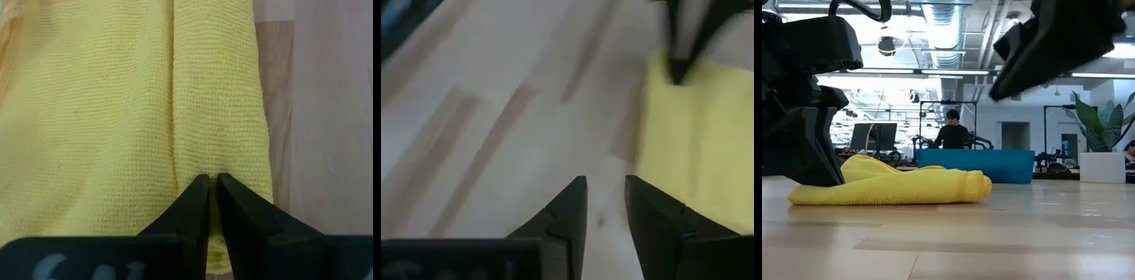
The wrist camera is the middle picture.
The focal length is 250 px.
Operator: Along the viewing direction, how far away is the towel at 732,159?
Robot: 21.6 cm
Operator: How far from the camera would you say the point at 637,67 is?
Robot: 25.2 cm
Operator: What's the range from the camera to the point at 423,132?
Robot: 21.0 cm
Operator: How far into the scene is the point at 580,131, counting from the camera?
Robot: 22.0 cm
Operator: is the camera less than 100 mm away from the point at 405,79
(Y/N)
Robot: N
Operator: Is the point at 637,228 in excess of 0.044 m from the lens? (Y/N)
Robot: Y
